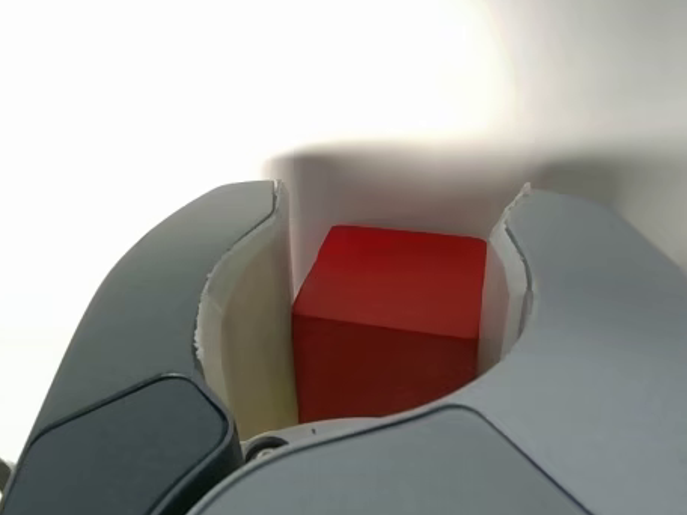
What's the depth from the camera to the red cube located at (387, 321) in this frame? 12.0 centimetres
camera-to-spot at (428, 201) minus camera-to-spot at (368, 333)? 3.2 centimetres
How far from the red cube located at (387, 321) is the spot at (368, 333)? 0.5 centimetres
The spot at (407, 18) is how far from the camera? 12.9 centimetres
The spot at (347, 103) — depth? 14.2 centimetres
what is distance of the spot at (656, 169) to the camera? 13.7 centimetres
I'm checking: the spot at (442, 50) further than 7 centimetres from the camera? Yes
